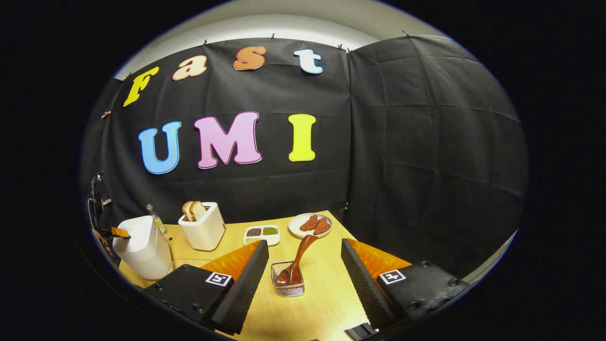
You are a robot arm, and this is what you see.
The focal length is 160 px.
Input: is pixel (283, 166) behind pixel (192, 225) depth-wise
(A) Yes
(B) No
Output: A
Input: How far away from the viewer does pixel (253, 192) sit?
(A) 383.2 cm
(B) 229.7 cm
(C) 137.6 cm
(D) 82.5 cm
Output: D
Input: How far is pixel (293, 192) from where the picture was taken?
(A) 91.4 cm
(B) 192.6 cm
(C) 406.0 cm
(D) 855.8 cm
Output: A
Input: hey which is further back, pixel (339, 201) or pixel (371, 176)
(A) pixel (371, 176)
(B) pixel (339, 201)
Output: B
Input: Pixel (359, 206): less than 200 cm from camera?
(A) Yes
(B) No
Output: A
